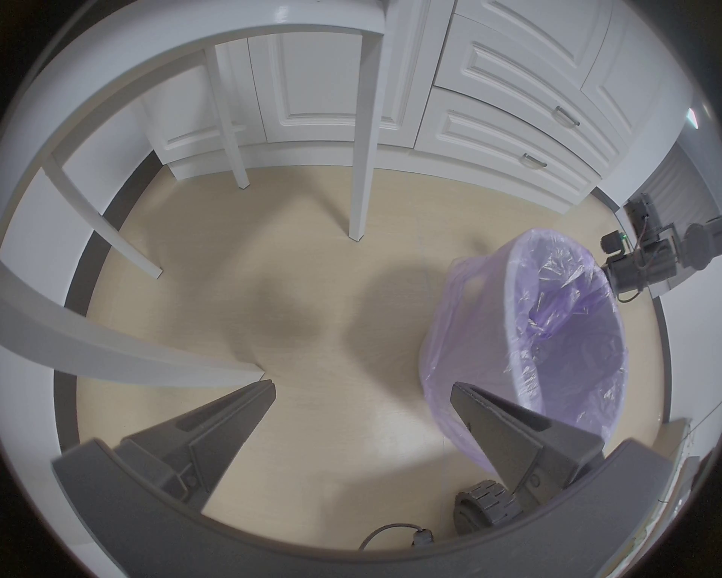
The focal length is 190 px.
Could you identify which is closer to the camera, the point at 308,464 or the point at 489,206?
the point at 308,464

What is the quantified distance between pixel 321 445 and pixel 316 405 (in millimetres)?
67

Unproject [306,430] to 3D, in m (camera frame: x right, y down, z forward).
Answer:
(-0.086, 0.223, 0.262)

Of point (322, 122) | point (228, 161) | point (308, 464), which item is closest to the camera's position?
point (308, 464)

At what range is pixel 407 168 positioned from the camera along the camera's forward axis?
0.526m

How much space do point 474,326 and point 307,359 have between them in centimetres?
26.1

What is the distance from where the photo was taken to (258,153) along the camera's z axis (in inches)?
17.94

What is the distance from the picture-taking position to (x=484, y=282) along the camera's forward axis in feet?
0.478

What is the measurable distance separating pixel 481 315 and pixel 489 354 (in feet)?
0.102

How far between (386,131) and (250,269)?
470mm

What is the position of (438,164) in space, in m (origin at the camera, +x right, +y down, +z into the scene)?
(0.237, -0.380, 0.502)

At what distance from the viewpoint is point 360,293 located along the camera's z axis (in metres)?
0.365

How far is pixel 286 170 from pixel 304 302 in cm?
42.4

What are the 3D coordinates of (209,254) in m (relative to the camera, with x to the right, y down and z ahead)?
(-0.344, -0.080, 0.374)

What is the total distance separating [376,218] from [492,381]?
0.412 m

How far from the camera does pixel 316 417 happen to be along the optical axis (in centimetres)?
27.3

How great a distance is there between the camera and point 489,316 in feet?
0.417

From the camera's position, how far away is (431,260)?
0.411m

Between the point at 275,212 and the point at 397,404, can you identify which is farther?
the point at 275,212

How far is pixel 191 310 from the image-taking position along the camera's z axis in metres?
0.320

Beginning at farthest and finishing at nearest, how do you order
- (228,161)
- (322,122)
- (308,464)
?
1. (228,161)
2. (322,122)
3. (308,464)

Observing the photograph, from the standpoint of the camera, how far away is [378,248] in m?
0.411
